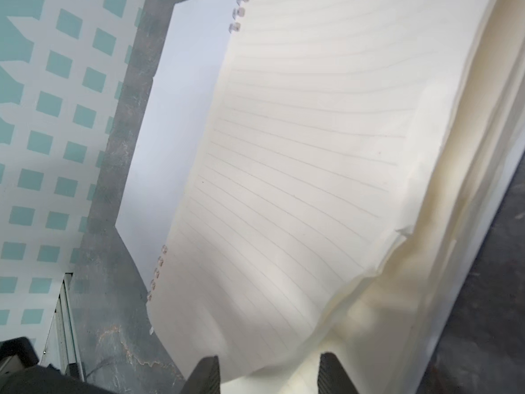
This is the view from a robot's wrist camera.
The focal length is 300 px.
(1) To protect a centred gripper from the lined page at (x=347, y=59), on which side should a bumper pad go, left or right?
Solution: right
(2) If someone blew on the notebook at (x=350, y=91) from the side facing the middle of the photo, which way would it drift in the image, right or left?
Solution: right
